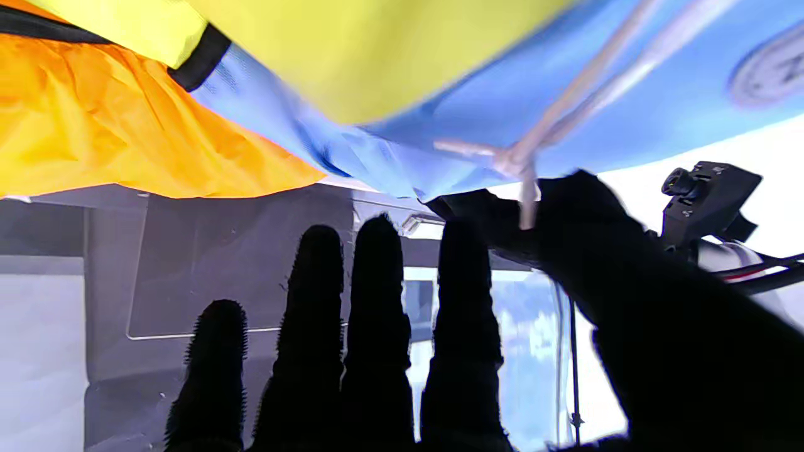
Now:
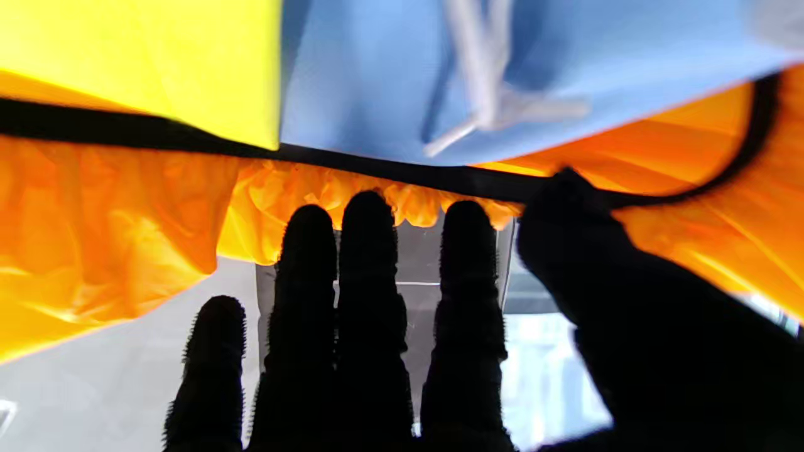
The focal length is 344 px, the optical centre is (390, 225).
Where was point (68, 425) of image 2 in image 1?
out of view
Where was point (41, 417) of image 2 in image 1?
out of view
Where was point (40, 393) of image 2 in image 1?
out of view
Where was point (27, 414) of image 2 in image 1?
out of view
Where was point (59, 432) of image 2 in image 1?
out of view
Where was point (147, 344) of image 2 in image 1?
out of view
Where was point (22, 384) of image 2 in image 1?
out of view
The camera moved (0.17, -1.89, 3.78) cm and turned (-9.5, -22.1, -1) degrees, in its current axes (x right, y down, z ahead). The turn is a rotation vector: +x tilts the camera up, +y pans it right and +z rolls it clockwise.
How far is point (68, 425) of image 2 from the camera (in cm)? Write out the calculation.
Same point in image 1: out of view, so can't triangulate
Depth by eye ≈ 44.2 cm
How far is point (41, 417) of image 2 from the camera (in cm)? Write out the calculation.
Same point in image 1: out of view, so can't triangulate
Depth by eye ≈ 43.4 cm
